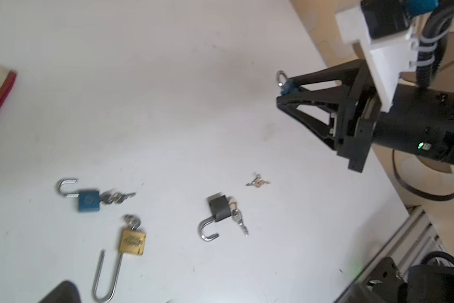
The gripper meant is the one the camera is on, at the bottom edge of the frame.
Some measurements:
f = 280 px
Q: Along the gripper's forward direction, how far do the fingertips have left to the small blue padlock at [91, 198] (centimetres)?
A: 22.0 centimetres.
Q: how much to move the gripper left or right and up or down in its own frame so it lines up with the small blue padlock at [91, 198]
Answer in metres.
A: Left 0.149 metres / down 0.126 metres.
